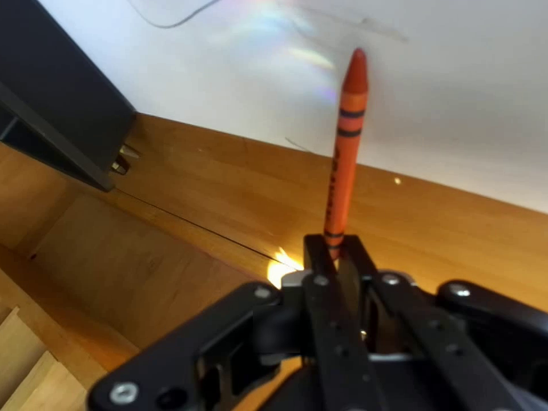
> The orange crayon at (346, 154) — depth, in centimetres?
13.6
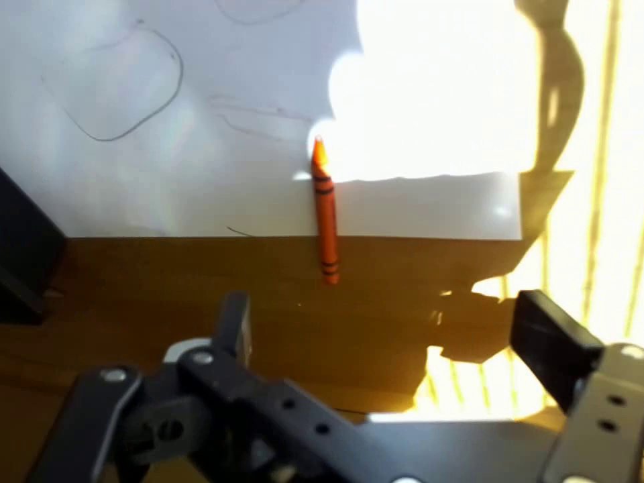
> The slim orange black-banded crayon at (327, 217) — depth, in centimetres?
20.8
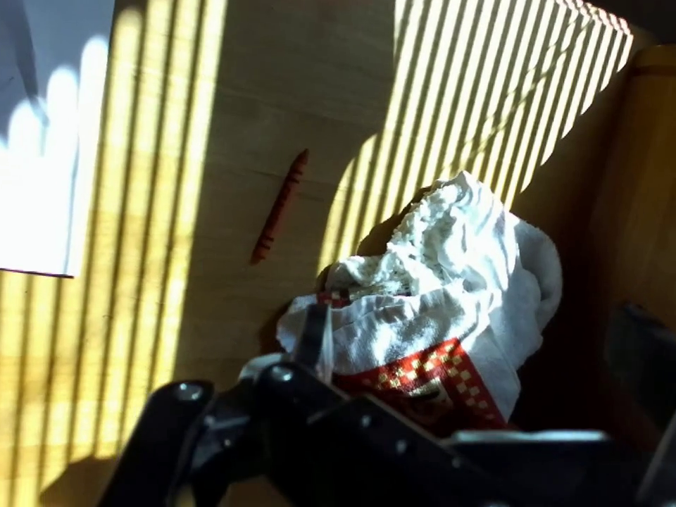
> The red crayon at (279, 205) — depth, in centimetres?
37.5
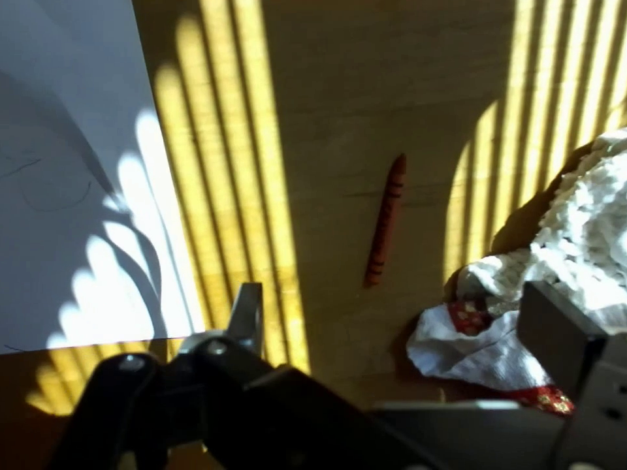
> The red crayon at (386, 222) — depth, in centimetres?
28.6
